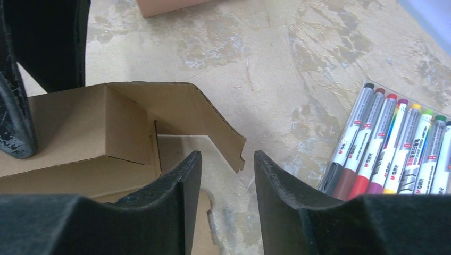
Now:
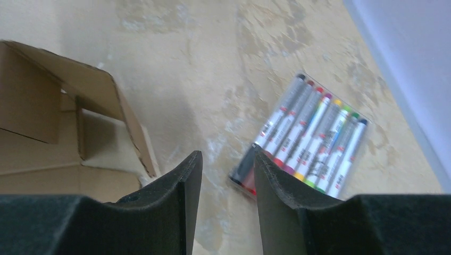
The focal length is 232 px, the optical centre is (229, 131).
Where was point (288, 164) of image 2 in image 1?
[375, 180]
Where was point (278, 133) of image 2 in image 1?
[357, 148]
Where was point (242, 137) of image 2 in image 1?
[318, 157]
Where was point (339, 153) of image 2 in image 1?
[432, 163]
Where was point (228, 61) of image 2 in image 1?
[289, 81]
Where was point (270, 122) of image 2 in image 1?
[346, 138]
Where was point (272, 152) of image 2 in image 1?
[355, 169]
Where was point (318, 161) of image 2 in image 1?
[409, 174]
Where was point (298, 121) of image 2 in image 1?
[376, 133]
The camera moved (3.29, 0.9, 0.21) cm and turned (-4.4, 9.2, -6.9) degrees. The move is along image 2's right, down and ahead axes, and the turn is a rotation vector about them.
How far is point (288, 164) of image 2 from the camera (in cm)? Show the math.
Same point in image 1: (375, 180)
Lens distortion: small
Corrected for the turn = (375, 180) rotated by (4.4, -9.2, 6.9) degrees = (321, 172)
Disparity in x = 321 - 288 = 33 px
Pixels from centre = 321 - 229 = 92 px
Depth = (focal length * move right - pixels from centre * move ahead) / disparity = (232 * 3.29 - 92 * 0.21) / 33 = (763.28 - 19.32) / 33 = 743.96 / 33 = 22.5 cm
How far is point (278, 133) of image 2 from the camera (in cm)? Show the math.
Same point in image 1: (357, 148)
Lens distortion: small
Corrected for the turn = (357, 148) rotated by (4.4, -9.2, 6.9) degrees = (310, 142)
Disparity in x = 310 - 278 = 32 px
Pixels from centre = 310 - 229 = 81 px
Depth = (focal length * move right - pixels from centre * move ahead) / disparity = (232 * 3.29 - 81 * 0.21) / 32 = (763.28 - 17.01) / 32 = 746.27 / 32 = 23.3 cm
